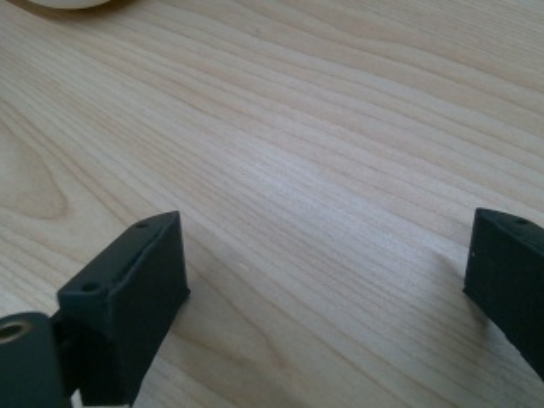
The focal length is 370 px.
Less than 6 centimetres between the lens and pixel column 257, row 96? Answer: Nope
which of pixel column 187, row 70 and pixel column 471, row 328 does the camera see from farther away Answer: Pixel column 187, row 70
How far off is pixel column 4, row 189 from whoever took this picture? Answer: 12.7 centimetres
